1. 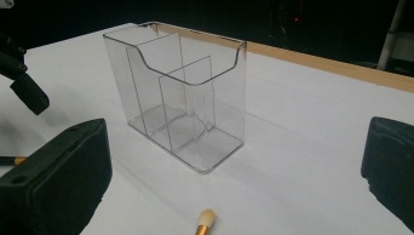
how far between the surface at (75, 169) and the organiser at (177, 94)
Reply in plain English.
I'd say 13.2 cm.

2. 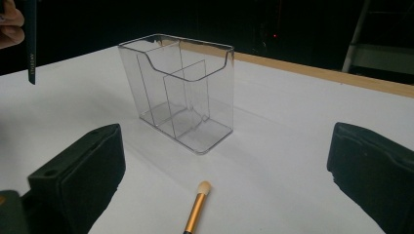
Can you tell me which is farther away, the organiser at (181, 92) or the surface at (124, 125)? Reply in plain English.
the surface at (124, 125)

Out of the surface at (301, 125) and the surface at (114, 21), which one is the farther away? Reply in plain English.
The surface at (114, 21) is the farther one.

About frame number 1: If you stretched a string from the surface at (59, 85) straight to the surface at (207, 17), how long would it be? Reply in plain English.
About 146.2 cm apart.

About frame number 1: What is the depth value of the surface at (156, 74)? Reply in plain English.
About 20.5 cm from the camera.

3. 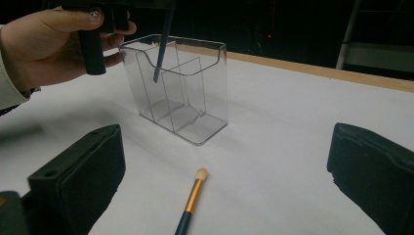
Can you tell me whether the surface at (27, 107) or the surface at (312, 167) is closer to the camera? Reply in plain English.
The surface at (312, 167) is in front.

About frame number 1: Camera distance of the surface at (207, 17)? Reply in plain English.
170.5 cm.

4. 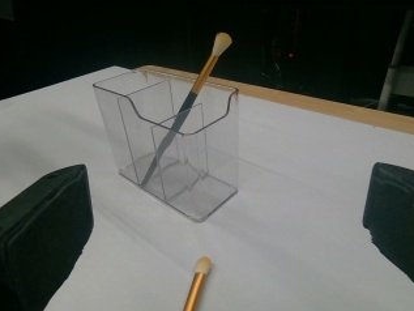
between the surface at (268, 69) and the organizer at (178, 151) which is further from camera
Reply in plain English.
The surface at (268, 69) is the farther one.

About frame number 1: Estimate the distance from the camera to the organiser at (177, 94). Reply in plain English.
The organiser at (177, 94) sits about 19.7 cm away.

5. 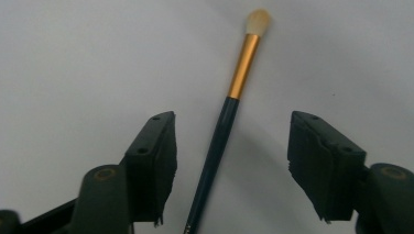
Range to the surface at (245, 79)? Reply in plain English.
About 12.4 cm.

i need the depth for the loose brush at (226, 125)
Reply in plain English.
Approximately 12.6 cm.

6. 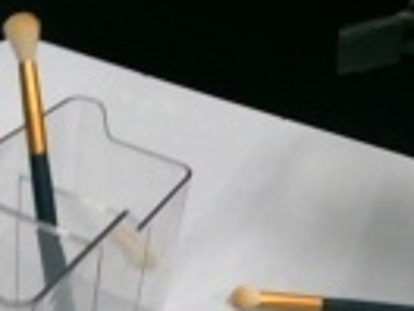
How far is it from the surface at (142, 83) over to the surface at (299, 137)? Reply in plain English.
About 14.1 cm.

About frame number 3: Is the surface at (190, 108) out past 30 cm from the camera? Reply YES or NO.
NO

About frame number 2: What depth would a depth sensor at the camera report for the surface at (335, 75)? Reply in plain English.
It's about 42.0 cm away.

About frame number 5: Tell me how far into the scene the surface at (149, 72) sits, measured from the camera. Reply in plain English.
The surface at (149, 72) sits about 13.3 cm away.

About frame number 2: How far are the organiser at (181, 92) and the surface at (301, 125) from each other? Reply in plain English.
Roughly 15.9 cm in a straight line.

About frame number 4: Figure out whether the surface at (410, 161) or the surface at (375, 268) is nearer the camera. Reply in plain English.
The surface at (375, 268), by the look of it.

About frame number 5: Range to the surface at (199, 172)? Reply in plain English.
About 13.3 cm.

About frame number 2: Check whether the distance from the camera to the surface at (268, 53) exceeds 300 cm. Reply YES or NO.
NO

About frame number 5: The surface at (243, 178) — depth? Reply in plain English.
That's 13.1 cm.

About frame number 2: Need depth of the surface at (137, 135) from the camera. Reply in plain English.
It's about 26.5 cm away.

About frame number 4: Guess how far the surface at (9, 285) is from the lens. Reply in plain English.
Depth: 5.2 cm.

